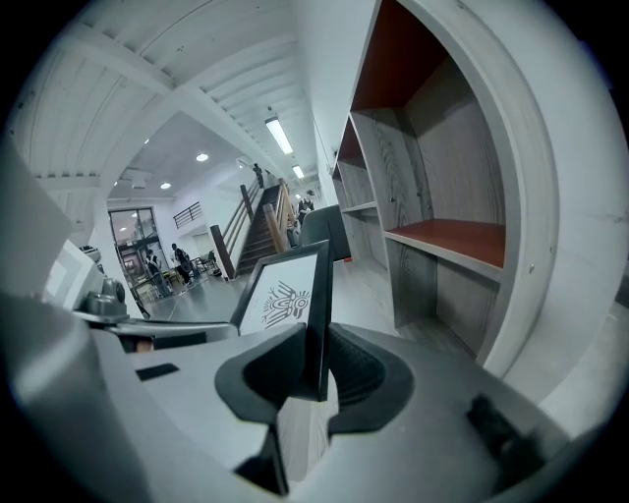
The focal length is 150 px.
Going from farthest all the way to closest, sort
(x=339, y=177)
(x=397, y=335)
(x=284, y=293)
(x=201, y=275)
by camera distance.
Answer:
(x=201, y=275) → (x=339, y=177) → (x=397, y=335) → (x=284, y=293)

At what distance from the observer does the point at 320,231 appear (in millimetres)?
1049

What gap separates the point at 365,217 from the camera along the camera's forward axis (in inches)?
33.75

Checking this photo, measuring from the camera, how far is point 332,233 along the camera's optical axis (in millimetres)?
1059

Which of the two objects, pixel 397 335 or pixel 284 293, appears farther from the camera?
pixel 397 335

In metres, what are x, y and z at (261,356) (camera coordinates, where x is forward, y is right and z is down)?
(0.061, -0.027, 0.050)

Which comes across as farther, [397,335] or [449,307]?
[397,335]

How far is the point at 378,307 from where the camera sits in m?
0.469

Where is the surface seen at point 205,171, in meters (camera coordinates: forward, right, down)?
(3.050, -2.917, -2.103)

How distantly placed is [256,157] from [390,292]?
3.639 m

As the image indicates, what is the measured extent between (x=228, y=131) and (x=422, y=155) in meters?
2.632

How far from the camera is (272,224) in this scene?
282.8cm

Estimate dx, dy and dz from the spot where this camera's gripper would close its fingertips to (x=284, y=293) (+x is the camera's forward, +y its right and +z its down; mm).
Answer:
(36, -26, -12)

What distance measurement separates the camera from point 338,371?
0.088m

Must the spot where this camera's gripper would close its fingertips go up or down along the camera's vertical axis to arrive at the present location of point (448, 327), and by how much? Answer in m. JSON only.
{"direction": "down", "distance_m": 0.143}

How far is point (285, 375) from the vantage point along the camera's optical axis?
0.075 m

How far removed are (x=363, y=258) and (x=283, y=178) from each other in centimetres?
415.3

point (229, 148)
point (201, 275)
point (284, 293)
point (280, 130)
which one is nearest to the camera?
point (284, 293)

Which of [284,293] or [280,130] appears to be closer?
[284,293]

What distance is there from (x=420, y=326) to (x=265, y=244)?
3.623m

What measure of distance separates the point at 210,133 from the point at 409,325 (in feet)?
12.259

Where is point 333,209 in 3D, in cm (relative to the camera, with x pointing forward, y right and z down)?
(99.2, 10.9, -29.0)

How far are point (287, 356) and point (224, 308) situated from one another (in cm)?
241.3

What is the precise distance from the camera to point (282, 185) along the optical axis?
420.6 centimetres

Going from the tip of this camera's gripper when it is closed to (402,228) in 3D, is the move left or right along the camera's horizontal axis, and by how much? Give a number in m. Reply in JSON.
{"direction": "right", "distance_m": 0.174}

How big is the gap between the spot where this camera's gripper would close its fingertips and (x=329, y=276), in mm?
47

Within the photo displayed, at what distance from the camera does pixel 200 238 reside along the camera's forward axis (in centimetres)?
374.7
